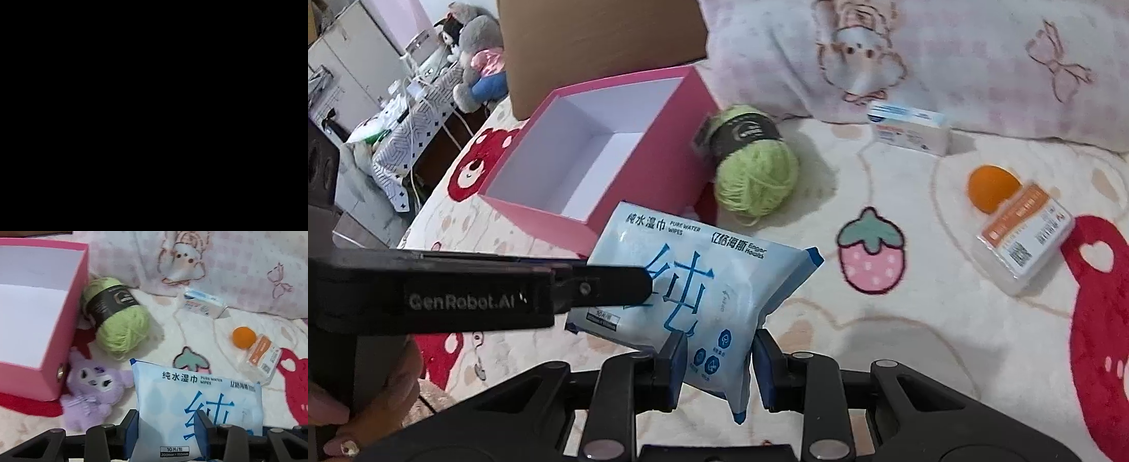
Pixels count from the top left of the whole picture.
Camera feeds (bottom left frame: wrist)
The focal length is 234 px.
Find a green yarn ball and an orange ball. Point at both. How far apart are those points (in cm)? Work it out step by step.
Green yarn ball: pixel (119, 321), depth ≈ 31.1 cm
Orange ball: pixel (244, 337), depth ≈ 40.8 cm
Difference across the image ≈ 20.6 cm
Depth difference = 40.8 − 31.1 = 9.7 cm
Total distance = √(difference across the image² + depth difference²) = √(20.6² + 9.7²) = 22.8 cm
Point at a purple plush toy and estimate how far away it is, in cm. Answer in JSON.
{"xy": [94, 390], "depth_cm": 28.3}
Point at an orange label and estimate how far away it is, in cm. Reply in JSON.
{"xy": [257, 356], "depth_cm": 39.0}
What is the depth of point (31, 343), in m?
0.314
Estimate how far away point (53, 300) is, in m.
0.360
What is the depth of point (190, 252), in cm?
37.9
